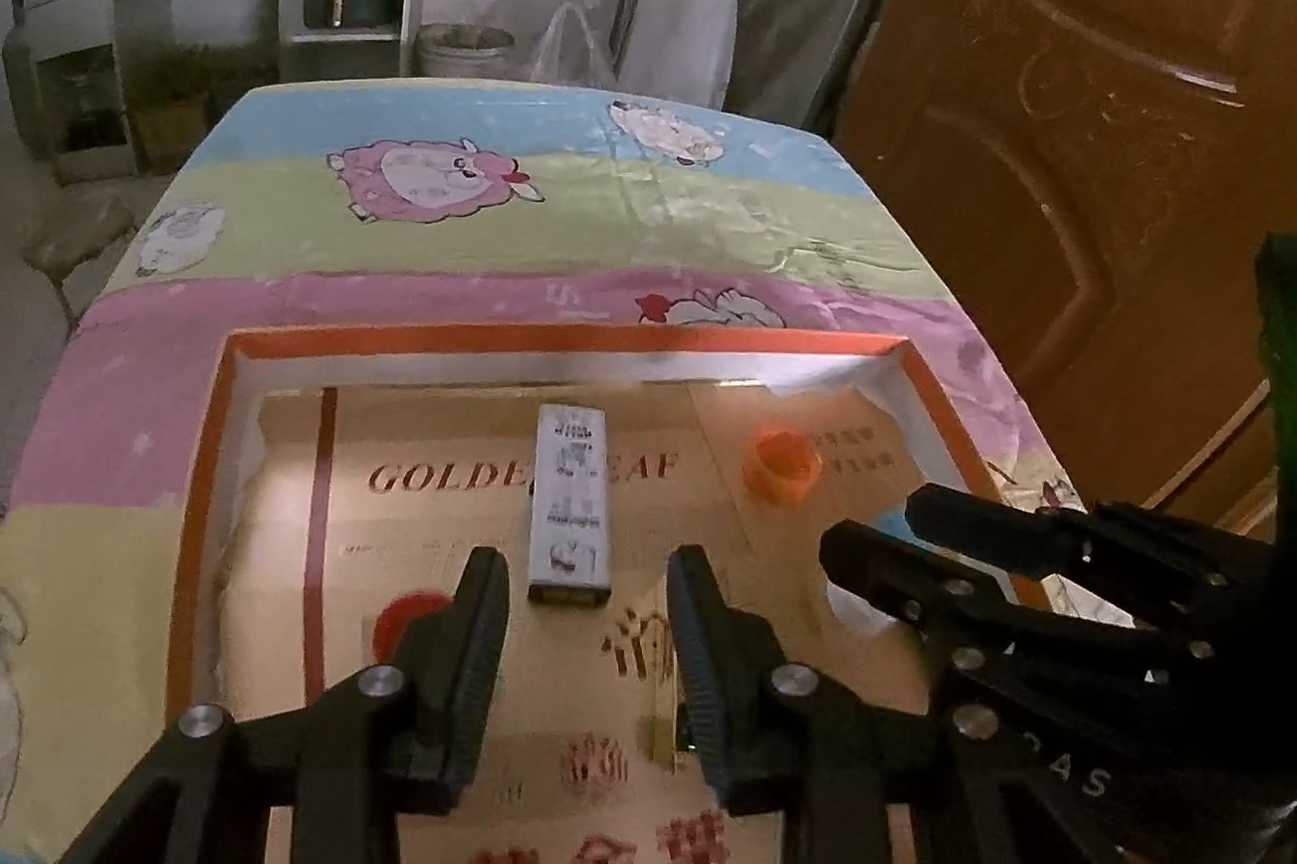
A guess about which side of the orange cup @ column 782, row 467 the long white packet @ column 571, row 503 is on turned out correct. Which side was guessed, right or left?

Left

Drawing a vertical divider line midway between the orange cup @ column 782, row 467 and the long white packet @ column 571, row 503, which side of it is the long white packet @ column 571, row 503 on, left or right?

Left

